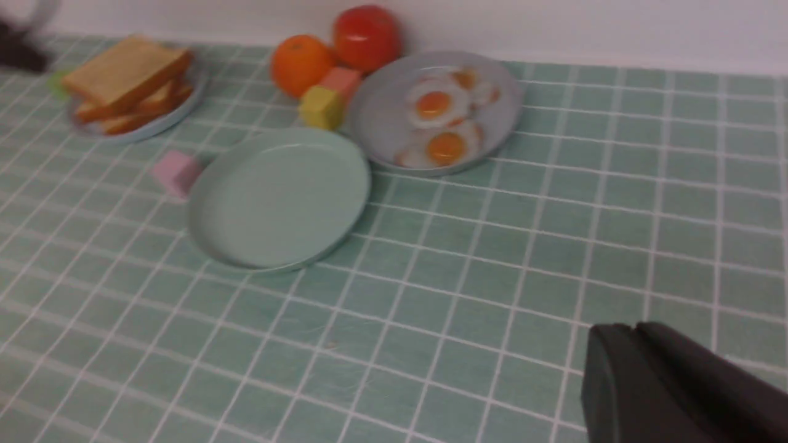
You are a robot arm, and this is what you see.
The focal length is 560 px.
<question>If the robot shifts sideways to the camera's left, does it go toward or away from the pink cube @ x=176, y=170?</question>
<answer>toward</answer>
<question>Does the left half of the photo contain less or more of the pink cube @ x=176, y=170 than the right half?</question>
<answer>more</answer>
